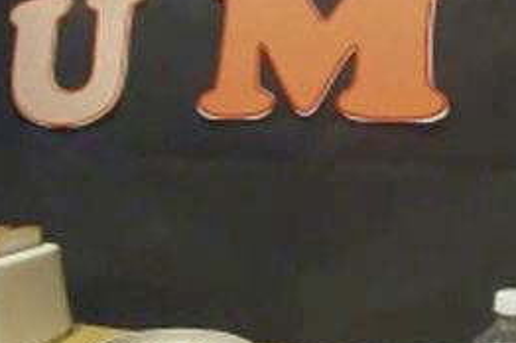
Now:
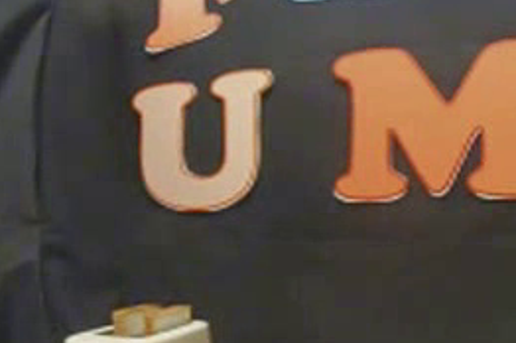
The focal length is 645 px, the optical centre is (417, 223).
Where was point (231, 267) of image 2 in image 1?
[91, 186]
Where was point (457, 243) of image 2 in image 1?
[322, 167]
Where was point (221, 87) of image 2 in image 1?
[96, 0]
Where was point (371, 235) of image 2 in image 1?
[232, 155]
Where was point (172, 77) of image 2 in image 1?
out of view
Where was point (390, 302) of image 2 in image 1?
[249, 229]
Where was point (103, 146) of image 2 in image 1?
out of view
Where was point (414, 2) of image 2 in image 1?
out of view
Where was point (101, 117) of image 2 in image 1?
out of view
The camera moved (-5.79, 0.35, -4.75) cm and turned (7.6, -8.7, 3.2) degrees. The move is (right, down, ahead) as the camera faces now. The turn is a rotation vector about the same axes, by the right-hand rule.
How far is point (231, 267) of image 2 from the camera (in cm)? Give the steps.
In image 1: (91, 186)
Lens distortion: too large to triangulate
Estimated depth ≈ 106.2 cm
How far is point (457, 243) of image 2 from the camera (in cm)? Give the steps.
In image 1: (322, 167)
Lens distortion: too large to triangulate
Estimated depth ≈ 95.4 cm
